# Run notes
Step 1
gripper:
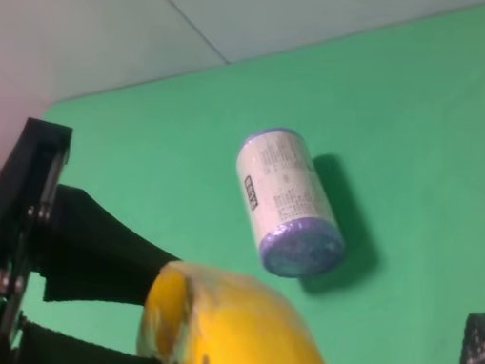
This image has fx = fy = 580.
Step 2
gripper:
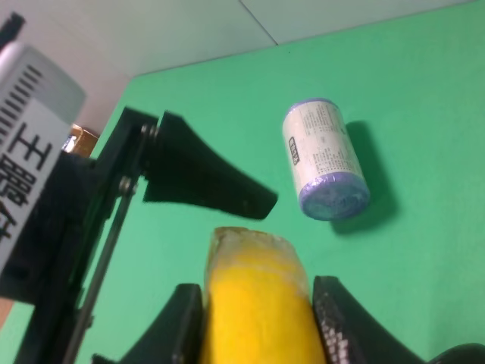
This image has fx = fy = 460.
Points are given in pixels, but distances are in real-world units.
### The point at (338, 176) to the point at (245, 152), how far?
About 0.187 meters.

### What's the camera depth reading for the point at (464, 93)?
Roughly 0.417 meters from the viewpoint.

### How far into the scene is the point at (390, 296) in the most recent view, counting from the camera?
Looks like 0.368 meters.

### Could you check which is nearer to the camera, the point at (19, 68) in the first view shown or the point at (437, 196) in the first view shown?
The nearer one is the point at (437, 196) in the first view shown.

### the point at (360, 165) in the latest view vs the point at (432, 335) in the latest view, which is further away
It's the point at (360, 165) in the latest view.

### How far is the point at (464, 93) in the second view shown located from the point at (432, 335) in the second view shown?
Estimated: 0.215 meters.

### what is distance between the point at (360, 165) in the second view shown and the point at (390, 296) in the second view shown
Looks like 0.131 meters.

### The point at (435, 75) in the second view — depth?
Its depth is about 0.444 meters.

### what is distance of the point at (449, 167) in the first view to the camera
Maybe 0.423 meters.

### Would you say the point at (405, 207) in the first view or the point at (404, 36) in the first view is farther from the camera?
The point at (404, 36) in the first view, it's more distant.

